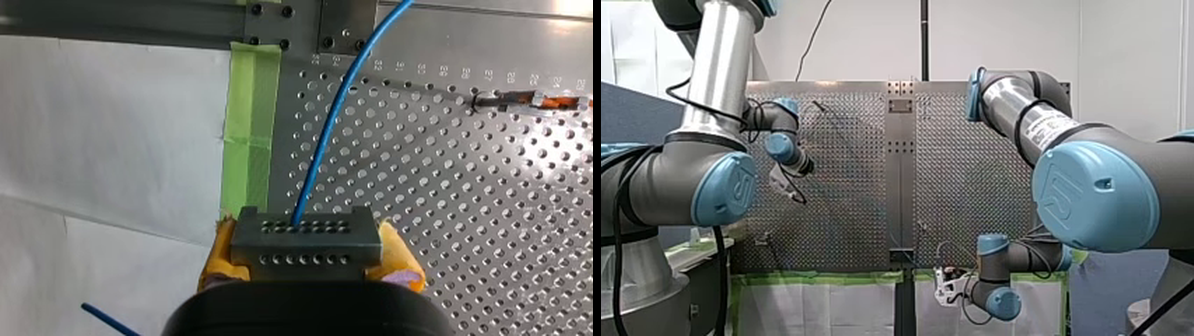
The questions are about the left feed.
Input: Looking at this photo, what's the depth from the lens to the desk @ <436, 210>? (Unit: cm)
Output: Approximately 41.5 cm
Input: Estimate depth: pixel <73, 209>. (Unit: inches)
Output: Approximately 19.2 in
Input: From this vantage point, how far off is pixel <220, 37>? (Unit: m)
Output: Approximately 0.424 m
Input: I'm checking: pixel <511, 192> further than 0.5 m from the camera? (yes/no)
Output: No
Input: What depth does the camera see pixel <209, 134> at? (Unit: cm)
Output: Approximately 43.6 cm
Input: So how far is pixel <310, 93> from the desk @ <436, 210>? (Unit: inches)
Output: Approximately 6.6 in
